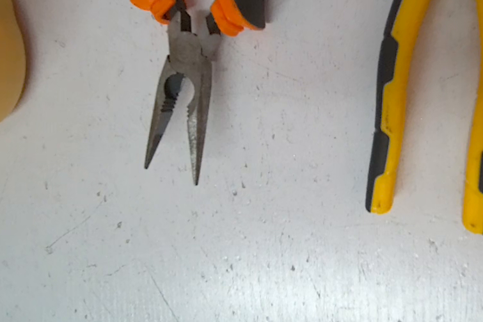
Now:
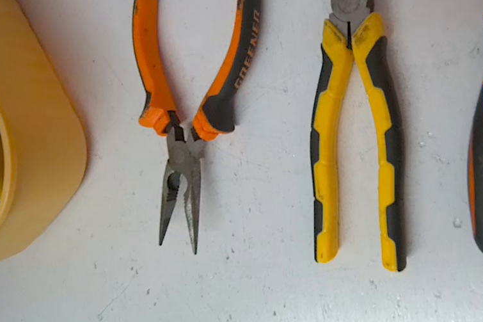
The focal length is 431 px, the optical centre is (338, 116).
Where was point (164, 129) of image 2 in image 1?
[166, 13]
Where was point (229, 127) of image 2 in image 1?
[259, 23]
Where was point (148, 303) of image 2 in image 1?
[119, 238]
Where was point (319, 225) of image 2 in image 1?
[380, 165]
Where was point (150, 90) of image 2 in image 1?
out of view
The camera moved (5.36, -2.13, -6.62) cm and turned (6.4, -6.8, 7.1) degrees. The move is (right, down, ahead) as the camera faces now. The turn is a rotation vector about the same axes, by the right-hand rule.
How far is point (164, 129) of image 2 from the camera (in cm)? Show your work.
Match in image 1: (166, 13)
Lens distortion: small, but non-square pixels can throw off triangulation
Estimated depth ≈ 28.3 cm
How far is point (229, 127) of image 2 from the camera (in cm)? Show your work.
Match in image 1: (259, 23)
Lens distortion: small, but non-square pixels can throw off triangulation
Estimated depth ≈ 27.0 cm
